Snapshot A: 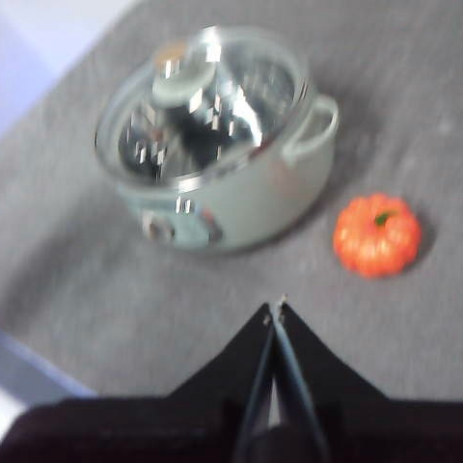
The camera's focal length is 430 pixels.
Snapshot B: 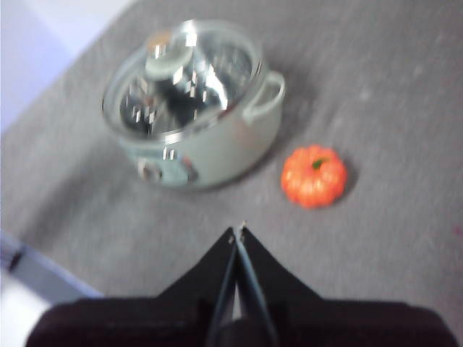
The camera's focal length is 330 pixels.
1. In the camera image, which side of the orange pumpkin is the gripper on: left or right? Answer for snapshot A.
left
